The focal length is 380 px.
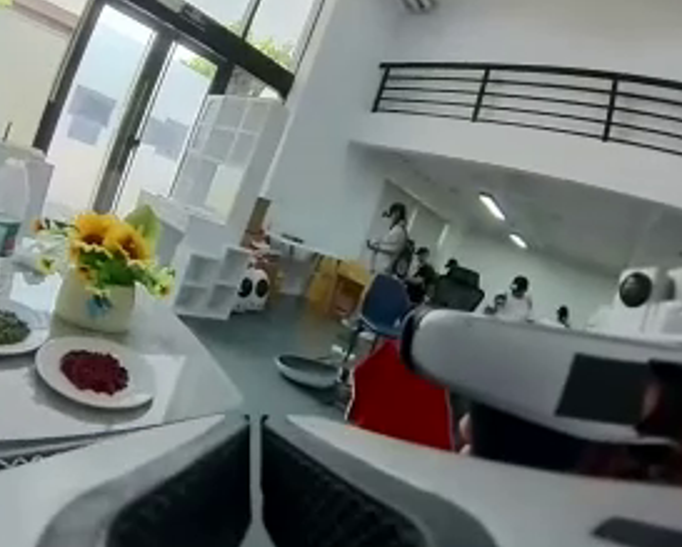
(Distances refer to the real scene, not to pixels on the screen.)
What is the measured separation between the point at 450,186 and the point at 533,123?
213.2 centimetres

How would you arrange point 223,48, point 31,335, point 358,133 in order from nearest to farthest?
point 31,335 < point 223,48 < point 358,133

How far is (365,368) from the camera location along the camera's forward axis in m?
1.244

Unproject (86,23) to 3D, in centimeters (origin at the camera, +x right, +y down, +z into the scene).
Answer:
(-229.2, -233.9, 252.2)

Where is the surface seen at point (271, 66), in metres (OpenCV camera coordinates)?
(-0.771, -2.520, 4.111)

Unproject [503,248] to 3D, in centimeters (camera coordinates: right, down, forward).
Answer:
(286.2, -39.6, 665.6)

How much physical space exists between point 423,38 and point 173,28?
354.5 centimetres

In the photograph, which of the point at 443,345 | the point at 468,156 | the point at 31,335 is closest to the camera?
the point at 443,345

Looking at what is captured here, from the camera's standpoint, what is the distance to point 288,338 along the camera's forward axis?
10.718 feet

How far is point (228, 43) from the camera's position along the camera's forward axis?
3.599 m

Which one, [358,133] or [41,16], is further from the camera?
[358,133]

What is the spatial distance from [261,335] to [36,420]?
2846mm

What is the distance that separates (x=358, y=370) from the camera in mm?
1255

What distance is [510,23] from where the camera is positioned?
421.5cm

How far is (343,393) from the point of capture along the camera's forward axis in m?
2.549

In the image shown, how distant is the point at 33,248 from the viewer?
0.480 metres

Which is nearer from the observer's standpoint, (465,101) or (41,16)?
(41,16)

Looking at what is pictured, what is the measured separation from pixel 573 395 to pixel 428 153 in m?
4.941

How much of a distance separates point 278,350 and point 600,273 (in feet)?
17.910

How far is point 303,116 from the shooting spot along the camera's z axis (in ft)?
14.619

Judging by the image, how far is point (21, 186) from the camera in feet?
1.339

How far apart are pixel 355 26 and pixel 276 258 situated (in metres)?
3.362

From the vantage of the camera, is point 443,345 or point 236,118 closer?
point 443,345
